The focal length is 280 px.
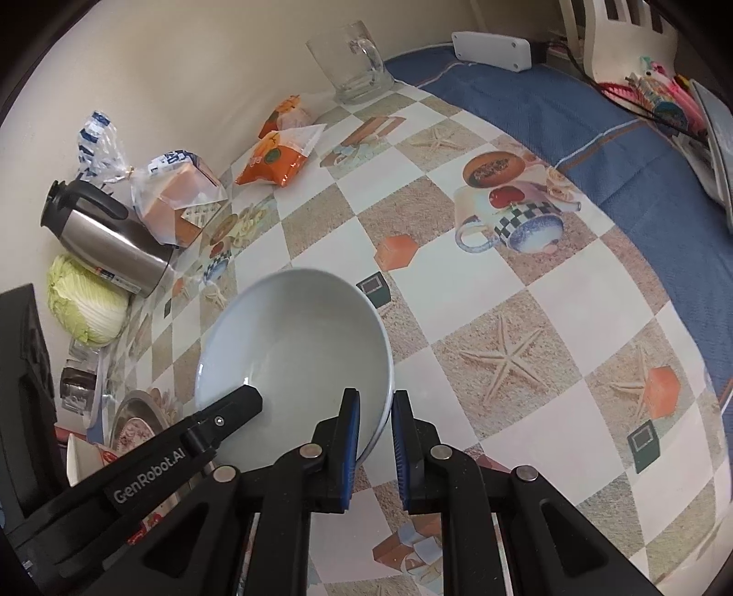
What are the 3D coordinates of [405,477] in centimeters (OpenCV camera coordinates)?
(0.9, 4.3, 7.0)

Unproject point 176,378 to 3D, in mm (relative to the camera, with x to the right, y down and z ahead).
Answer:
(-222, 63, 261)

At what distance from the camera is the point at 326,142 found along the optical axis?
0.925 ft

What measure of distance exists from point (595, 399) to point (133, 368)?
1.807ft

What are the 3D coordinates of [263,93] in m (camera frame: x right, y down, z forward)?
(-0.178, -0.377, 0.322)

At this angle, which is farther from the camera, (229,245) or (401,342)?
(229,245)

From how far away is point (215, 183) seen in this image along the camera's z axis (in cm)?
31.6

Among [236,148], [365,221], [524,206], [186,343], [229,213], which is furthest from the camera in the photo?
[236,148]

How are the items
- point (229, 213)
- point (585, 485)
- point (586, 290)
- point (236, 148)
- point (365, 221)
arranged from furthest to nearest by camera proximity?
point (236, 148) > point (229, 213) > point (365, 221) > point (586, 290) > point (585, 485)

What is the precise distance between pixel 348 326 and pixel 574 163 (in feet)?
0.696

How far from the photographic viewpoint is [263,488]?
6.4 centimetres

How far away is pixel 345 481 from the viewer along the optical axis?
6.8 cm

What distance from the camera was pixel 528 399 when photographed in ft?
0.417

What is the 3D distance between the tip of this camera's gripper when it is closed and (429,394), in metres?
0.038

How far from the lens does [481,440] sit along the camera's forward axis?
0.429 ft

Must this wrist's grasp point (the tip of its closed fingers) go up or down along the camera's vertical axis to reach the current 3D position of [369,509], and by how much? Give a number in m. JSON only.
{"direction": "down", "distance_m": 0.073}

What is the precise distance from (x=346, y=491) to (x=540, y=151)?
0.254 meters

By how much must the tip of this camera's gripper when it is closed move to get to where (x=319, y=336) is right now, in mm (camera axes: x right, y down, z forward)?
(-29, -29, 20)

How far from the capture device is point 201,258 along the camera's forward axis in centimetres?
31.1

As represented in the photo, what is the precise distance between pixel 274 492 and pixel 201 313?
0.275 m

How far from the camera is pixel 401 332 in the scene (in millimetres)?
170

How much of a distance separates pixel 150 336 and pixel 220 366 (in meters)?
0.297

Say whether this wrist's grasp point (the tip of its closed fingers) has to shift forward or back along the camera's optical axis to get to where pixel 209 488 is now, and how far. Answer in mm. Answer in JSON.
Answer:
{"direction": "back", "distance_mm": 73}

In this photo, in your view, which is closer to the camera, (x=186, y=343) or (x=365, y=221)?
(x=365, y=221)

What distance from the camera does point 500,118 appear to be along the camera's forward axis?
7.57 inches

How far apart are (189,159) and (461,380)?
40.2 cm
